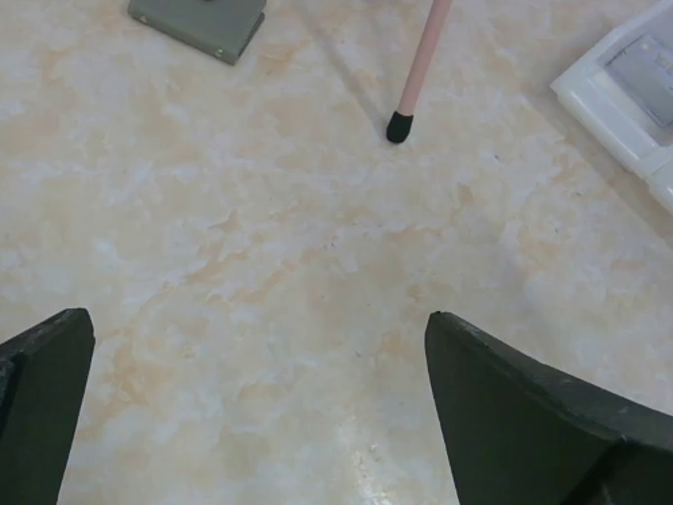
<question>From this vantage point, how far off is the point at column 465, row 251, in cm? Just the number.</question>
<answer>50.3</answer>
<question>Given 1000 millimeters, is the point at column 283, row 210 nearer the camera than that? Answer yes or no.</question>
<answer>Yes.</answer>
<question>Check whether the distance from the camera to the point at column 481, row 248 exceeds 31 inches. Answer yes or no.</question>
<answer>No.</answer>
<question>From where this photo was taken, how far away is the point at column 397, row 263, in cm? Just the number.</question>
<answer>47.7</answer>
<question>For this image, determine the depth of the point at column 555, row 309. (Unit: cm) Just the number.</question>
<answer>50.7</answer>
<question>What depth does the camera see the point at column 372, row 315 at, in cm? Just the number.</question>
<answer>45.1</answer>
